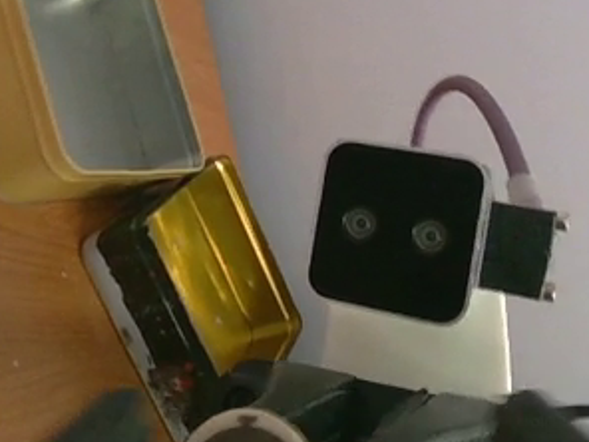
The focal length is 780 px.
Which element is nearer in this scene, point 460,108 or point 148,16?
point 148,16

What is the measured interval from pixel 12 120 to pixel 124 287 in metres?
0.136

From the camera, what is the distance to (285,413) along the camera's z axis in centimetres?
13.5

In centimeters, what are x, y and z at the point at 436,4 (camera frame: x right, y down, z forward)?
(15.4, -23.3, 82.1)

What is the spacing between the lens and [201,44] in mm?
815

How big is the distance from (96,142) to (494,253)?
0.434m

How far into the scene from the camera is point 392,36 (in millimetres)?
836

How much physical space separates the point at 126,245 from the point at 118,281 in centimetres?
2.7

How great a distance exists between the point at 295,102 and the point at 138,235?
401 mm

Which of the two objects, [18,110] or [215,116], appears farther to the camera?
[215,116]

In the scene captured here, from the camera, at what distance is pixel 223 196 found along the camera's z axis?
667mm

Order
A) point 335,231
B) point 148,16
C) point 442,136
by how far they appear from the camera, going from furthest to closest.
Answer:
point 442,136 > point 148,16 > point 335,231

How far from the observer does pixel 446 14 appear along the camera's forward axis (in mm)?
816

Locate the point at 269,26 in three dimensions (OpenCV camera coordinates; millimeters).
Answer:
(-29, -226, 894)

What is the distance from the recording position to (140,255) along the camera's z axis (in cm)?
51.2

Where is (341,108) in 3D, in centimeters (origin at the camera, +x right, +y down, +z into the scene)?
(5.2, -12.4, 84.8)

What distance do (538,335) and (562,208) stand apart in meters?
0.125

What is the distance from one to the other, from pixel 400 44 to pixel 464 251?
2.210 feet

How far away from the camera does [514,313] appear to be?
2.501 ft

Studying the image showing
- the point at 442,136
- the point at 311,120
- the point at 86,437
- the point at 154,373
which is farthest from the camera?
the point at 311,120

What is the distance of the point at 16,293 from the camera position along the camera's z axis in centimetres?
46.1

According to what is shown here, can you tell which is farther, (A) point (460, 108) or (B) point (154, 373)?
(A) point (460, 108)

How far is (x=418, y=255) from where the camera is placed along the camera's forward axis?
0.194 meters
